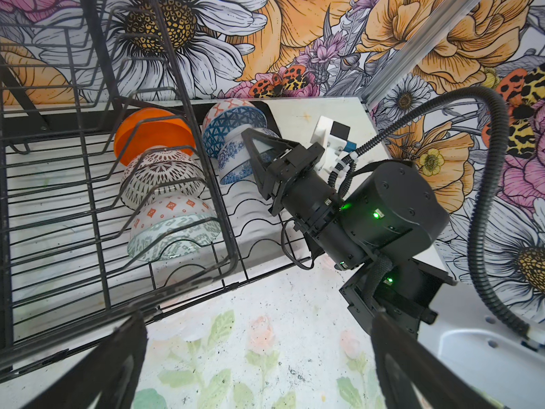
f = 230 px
Prompt: Hit the dish rack at (56, 283) from its left side, as seen in the image: would it move toward the picture's middle?
Response: yes

Prompt: Where would you grab the orange bowl at (169, 132), its left or right side, to pull it out toward the nearest side edge of the image?
Response: left

Prompt: Does the part of the orange bowl at (169, 132) lie within pixel columns width / 2 to width?
Response: no

